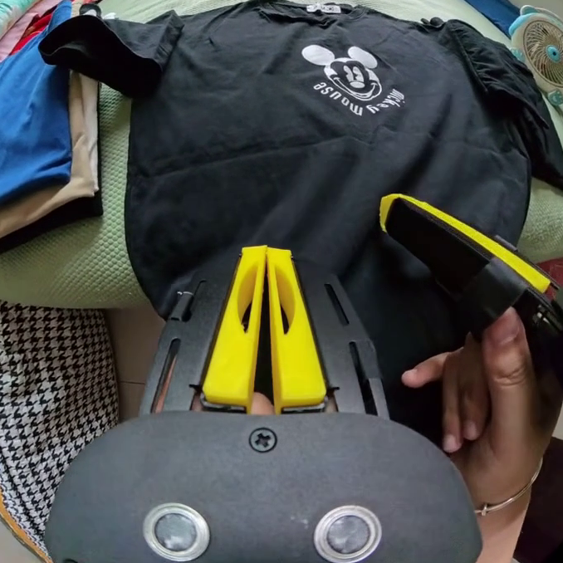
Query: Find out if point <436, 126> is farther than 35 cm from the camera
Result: No.
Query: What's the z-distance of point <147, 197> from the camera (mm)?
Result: 184 mm.
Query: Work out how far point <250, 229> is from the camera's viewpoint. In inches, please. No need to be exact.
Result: 7 in.
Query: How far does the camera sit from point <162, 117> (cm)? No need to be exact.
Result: 18 cm.
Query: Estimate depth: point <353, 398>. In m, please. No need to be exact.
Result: 0.06 m.
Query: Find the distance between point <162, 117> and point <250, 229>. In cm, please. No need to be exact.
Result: 16 cm.
